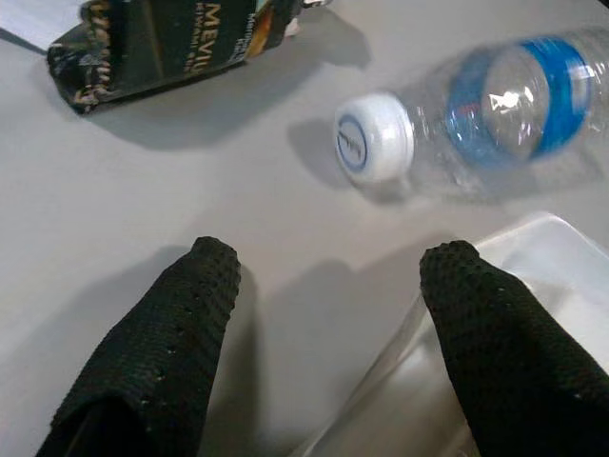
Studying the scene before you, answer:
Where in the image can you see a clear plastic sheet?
(532, 285)

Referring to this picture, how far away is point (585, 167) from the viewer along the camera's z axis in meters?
0.217

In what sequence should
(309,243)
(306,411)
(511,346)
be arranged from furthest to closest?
(309,243), (306,411), (511,346)

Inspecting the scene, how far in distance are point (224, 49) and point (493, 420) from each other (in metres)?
0.130

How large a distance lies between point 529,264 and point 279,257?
0.098m

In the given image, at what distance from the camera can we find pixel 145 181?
0.380ft

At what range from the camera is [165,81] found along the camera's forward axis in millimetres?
124

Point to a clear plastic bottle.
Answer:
(514,104)

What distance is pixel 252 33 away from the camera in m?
0.138

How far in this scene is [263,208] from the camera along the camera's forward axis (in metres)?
0.128

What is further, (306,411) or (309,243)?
(309,243)

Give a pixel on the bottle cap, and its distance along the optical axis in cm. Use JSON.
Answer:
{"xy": [373, 138], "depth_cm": 12.8}

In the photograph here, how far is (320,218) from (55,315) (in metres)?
0.082

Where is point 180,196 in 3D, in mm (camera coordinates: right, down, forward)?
(-37, -9, 117)

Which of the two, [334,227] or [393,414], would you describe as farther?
[334,227]

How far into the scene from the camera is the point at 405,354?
115mm

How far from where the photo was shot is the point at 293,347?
108mm

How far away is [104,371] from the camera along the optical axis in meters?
0.057

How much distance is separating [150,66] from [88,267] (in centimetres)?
6.1

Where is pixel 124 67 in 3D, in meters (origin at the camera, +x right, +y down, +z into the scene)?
(-0.050, -0.045, 0.108)
